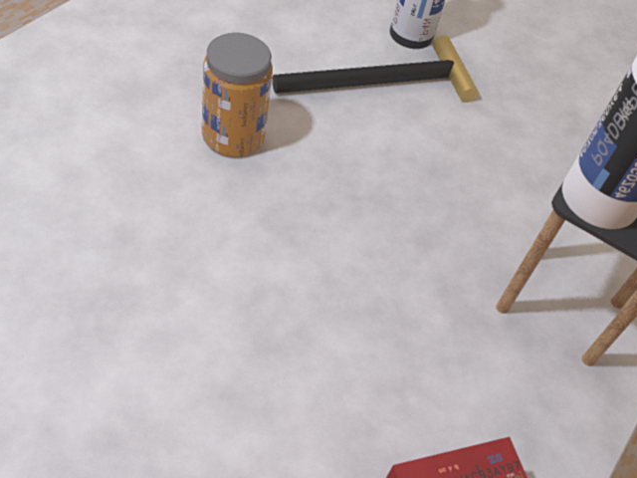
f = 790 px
> the depth at the jar near (236,94)?
Roughly 0.887 meters.
> Camera-to-hammer near (386,74) range?
Roughly 1.073 meters.
> Give the depth of the point at (603,99) relative to the camera.
Roughly 1.140 meters.
> How far does the camera sit from the point at (452,22)?
Roughly 1.197 meters.
> camera to the point at (240,205) distance pls
Roughly 0.933 meters.
> what is distance of the point at (366,390) to the camera
Roughly 0.813 meters.
> Tell me how far into the scene the point at (411,468) sits, measured from the camera.
Roughly 0.690 meters.
